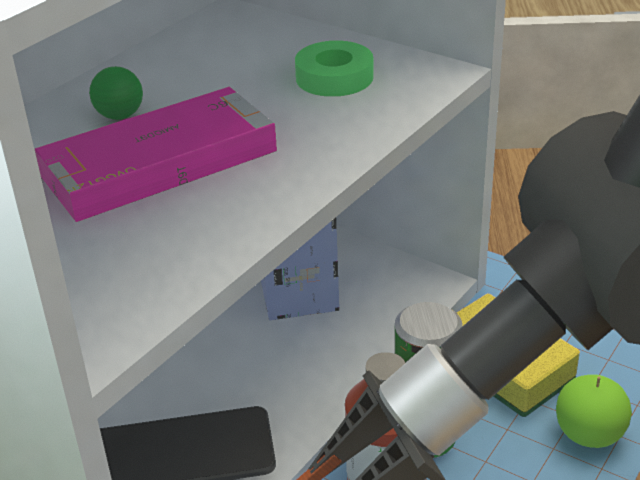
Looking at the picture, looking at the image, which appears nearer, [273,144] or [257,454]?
[273,144]

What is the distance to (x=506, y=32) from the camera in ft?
4.134

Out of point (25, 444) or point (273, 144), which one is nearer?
point (25, 444)

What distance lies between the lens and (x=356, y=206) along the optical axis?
109.2 cm

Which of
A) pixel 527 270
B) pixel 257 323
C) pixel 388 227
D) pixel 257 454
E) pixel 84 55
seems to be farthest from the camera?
pixel 388 227

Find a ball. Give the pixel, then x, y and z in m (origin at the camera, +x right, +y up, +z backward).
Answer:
(116, 92), at (-0.161, 0.117, -0.828)

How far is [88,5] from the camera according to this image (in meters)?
0.499

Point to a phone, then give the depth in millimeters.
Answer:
(192, 447), 867 millimeters

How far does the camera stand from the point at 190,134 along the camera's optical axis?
0.783 meters

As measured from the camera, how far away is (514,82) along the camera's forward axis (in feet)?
4.265

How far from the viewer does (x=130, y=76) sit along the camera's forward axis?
0.837m

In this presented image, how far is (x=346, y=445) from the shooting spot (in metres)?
0.660

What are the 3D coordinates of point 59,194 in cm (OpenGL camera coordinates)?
(-18.8, 3.3, -75.5)

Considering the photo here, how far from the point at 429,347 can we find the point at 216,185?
0.225m

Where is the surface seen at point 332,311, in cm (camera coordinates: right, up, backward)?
(1.2, -6.9, -101.0)

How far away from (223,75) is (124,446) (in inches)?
12.89

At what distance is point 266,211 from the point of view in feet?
2.439

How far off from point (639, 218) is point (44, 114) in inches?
20.13

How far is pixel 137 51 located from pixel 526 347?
0.505 m
